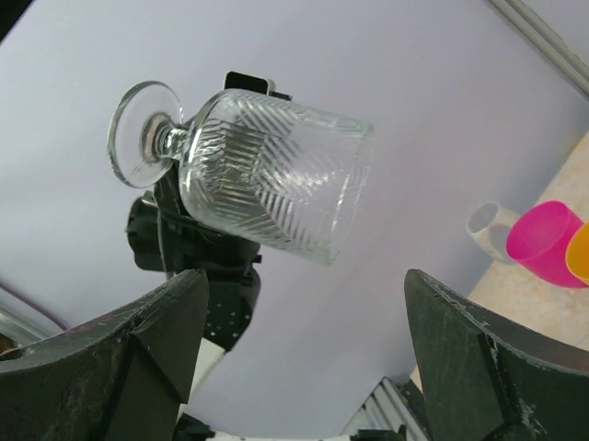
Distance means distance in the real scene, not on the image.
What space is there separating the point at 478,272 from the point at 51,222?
822mm

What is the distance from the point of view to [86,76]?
2.293ft

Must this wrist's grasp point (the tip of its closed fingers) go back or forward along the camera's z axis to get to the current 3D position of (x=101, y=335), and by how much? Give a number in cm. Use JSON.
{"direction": "back", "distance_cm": 6.3}

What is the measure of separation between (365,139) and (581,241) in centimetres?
35.3

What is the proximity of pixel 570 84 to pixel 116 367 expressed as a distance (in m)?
0.975

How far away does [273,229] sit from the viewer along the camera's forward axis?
0.160 meters

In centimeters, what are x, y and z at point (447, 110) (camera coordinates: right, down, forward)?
(30.1, -21.6, 76.5)

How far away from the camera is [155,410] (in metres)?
0.102

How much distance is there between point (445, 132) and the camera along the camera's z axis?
770 millimetres

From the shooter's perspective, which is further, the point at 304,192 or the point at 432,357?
the point at 304,192

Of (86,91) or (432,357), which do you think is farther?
(86,91)

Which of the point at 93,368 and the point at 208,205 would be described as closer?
the point at 93,368

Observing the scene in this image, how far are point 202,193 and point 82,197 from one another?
25.56 inches

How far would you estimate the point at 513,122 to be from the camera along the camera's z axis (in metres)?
0.781

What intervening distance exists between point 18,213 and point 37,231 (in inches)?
1.64

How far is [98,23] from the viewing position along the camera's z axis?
0.692 m

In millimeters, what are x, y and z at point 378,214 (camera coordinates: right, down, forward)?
(166, -12, 774)

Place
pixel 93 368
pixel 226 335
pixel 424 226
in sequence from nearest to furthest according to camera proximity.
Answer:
pixel 93 368 < pixel 226 335 < pixel 424 226

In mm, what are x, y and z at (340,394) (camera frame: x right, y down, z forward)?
(97, 358, 808)

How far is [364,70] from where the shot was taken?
2.430 ft

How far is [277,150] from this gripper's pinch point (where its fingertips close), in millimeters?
50

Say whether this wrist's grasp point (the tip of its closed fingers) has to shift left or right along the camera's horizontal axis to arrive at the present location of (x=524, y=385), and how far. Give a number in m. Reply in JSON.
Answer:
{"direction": "right", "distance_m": 0.035}

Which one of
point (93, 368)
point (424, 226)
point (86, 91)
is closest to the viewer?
point (93, 368)

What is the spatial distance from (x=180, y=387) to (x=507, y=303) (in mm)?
659

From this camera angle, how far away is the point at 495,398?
2.94 inches

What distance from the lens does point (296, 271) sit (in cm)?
77.0

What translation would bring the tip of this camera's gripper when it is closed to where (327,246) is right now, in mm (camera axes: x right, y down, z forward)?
(10, -11, 10)
